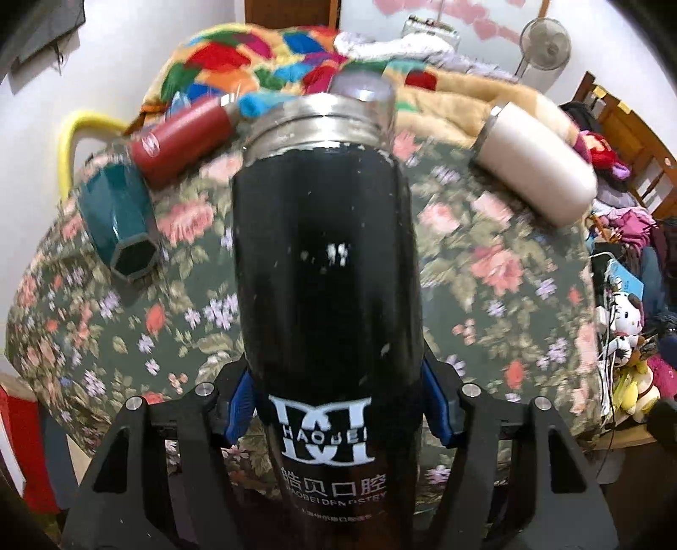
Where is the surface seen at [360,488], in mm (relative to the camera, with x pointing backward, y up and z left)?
(-66, -74, -7)

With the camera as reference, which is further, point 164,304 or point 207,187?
point 207,187

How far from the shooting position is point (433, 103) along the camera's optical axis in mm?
478

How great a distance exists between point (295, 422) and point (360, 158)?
7.9cm

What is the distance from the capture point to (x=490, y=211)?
223 millimetres

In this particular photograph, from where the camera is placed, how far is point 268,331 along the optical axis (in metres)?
0.070

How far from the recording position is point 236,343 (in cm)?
15.9

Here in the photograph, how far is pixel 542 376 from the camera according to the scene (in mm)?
154

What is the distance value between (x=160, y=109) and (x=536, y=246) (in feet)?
2.837

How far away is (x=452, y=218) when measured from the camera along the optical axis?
8.42 inches

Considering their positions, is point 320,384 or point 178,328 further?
point 178,328

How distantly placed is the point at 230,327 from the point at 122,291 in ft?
0.383

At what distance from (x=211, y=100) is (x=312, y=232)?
0.257m

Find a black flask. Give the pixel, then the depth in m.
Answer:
[326,262], 0.066 m

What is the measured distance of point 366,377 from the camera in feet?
0.220

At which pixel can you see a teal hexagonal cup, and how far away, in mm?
(119, 220), 136 mm

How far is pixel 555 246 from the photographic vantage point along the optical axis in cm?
21.2

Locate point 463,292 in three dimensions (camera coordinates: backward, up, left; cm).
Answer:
(-18.3, -1.6, -9.5)

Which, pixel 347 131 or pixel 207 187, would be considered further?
pixel 207 187
